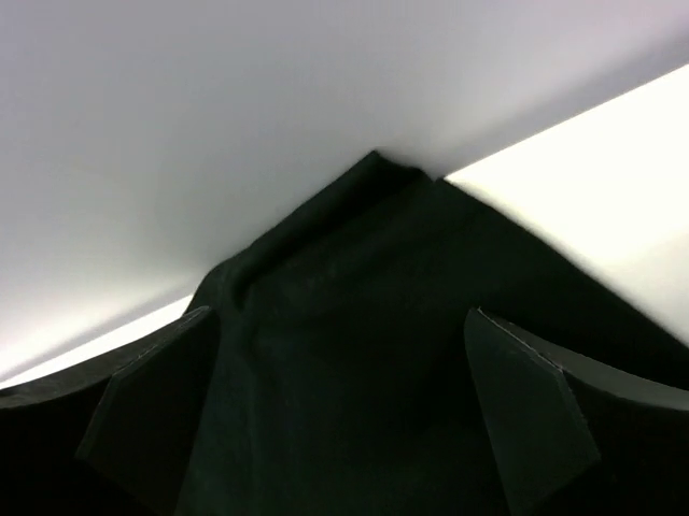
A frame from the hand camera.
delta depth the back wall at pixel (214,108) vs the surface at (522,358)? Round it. 4 cm
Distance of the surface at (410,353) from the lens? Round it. 16 cm
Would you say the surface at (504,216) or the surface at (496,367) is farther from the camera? the surface at (504,216)
